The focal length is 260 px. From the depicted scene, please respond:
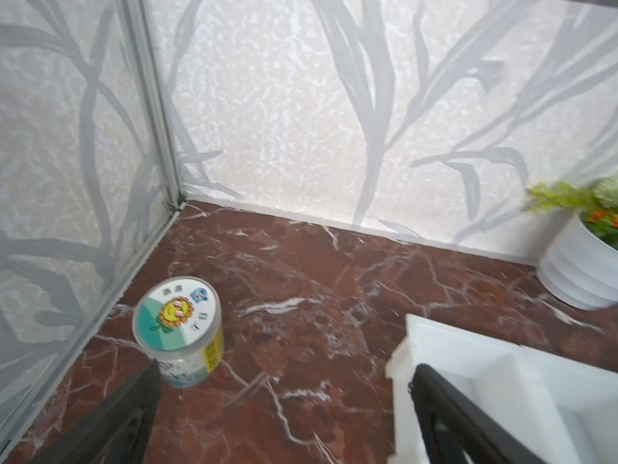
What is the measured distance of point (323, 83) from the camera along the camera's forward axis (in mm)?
406

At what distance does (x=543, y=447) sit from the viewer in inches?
9.75

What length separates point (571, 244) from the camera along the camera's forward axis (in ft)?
1.450

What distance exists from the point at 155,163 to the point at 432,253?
547 millimetres

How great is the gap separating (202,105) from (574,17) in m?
0.515

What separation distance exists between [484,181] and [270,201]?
392mm

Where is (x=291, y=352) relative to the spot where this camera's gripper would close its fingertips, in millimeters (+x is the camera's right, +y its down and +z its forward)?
(-15, 95, 243)

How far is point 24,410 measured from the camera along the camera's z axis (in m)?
0.282

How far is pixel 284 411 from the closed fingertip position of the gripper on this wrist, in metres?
0.240

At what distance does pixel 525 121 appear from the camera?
1.392 ft

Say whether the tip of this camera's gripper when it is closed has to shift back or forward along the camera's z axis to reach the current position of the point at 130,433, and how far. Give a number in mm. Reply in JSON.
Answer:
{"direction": "back", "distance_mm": 18}

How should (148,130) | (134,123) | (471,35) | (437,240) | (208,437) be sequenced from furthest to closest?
(437,240) → (148,130) → (134,123) → (471,35) → (208,437)

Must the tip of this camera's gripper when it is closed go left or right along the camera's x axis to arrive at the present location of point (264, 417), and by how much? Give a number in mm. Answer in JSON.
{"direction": "left", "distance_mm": 40}

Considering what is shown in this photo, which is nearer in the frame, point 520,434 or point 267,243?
point 520,434

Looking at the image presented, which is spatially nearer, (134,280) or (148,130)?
(134,280)

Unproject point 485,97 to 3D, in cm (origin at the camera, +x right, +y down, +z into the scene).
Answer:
(25.6, -18.5, 40.7)

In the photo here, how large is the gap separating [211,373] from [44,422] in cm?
16.6

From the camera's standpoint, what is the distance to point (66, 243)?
315mm

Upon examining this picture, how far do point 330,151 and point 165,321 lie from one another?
0.360m

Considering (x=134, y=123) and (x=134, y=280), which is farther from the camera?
(x=134, y=123)

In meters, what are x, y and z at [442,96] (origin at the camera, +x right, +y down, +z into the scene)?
(0.196, -0.189, 0.409)

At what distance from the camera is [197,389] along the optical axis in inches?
11.34

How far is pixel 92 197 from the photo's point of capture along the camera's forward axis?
34.4 centimetres

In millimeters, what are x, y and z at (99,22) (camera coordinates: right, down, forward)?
(-268, -250, 306)

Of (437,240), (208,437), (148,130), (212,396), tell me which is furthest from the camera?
(437,240)

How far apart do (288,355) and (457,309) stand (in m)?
0.277

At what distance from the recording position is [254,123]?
449 millimetres
